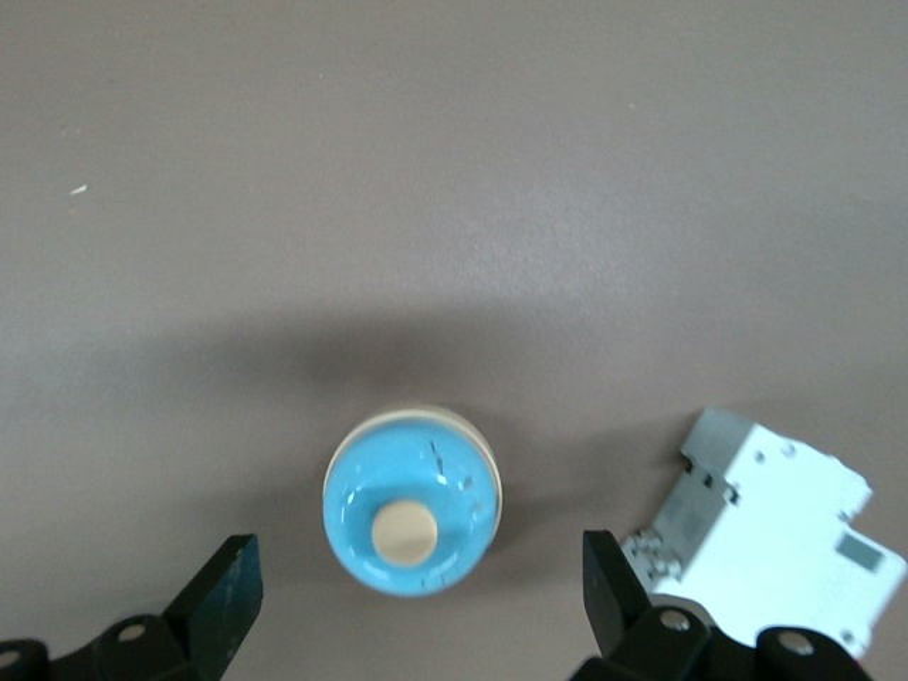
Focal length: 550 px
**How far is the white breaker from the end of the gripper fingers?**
10.4 cm

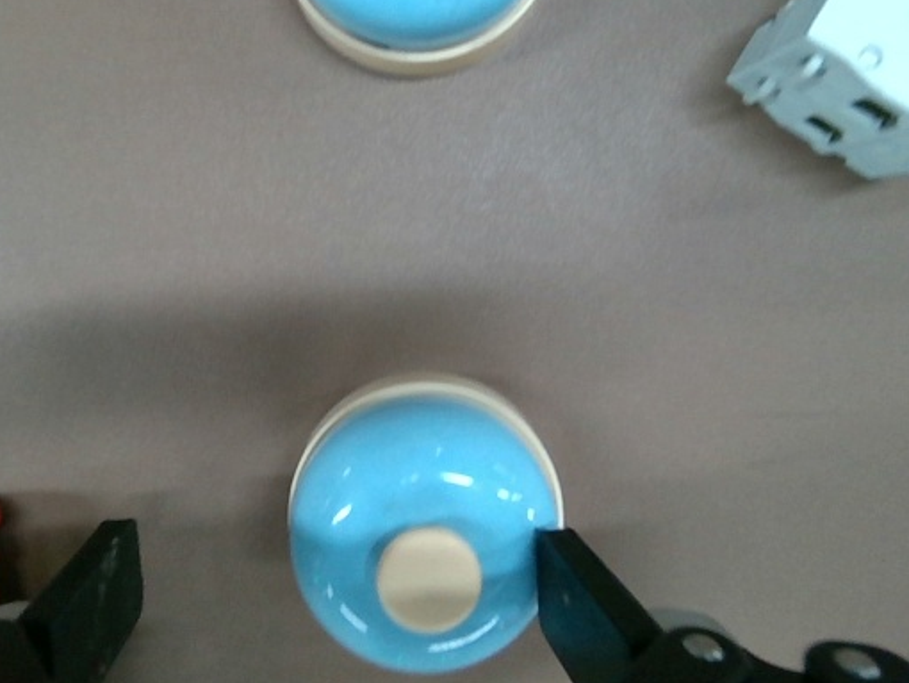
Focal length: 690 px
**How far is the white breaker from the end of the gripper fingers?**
14.5 cm

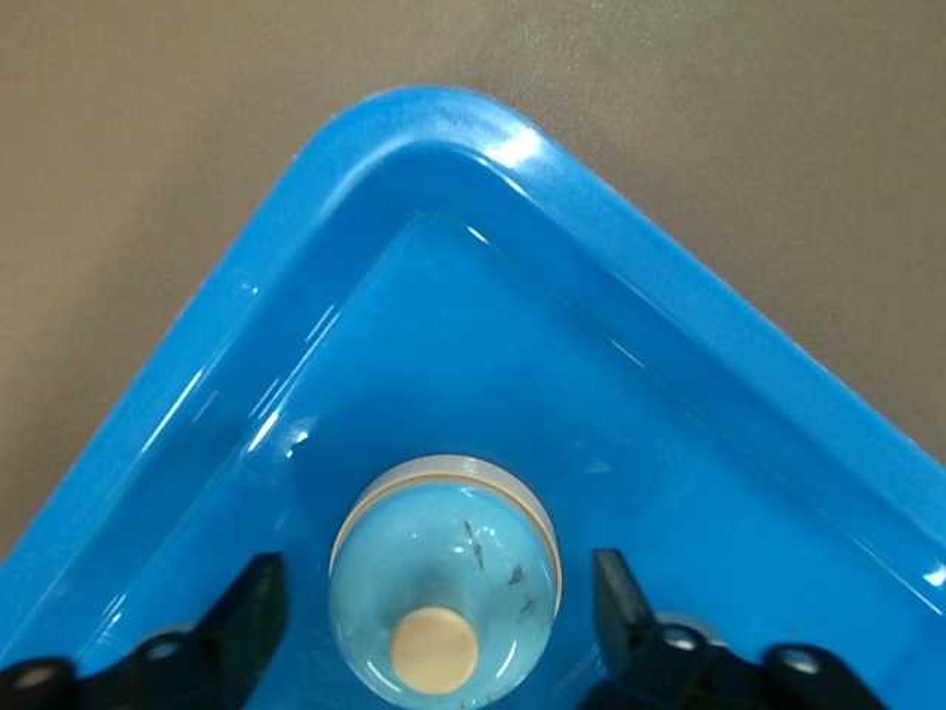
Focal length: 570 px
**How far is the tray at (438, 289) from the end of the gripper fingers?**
7.9 cm

